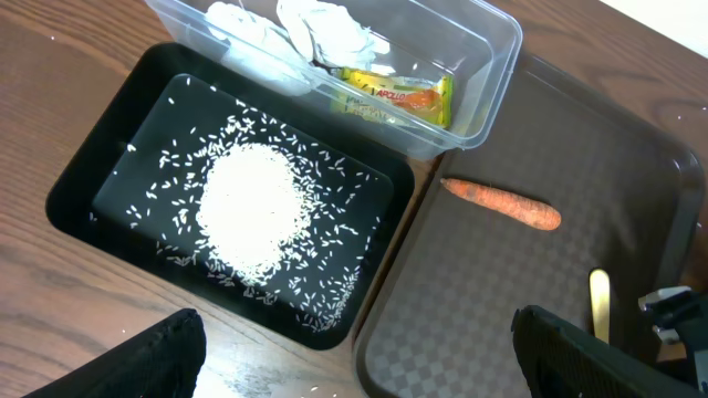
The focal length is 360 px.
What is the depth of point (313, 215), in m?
0.354
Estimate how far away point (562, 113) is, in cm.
42.3
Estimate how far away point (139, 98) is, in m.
0.327
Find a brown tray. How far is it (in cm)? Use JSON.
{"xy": [571, 153], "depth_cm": 41.6}
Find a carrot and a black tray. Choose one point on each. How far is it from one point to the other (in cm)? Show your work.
Carrot: at (532, 211), depth ≈ 38.1 cm
Black tray: at (180, 94), depth ≈ 35.2 cm
Gap in the image plane ≈ 37.9 cm
Depth gap = 38.1 - 35.2 = 2.9 cm
Total distance = √(gap in the image plane² + depth gap²) = √(37.9² + 2.9²) = 38.0 cm
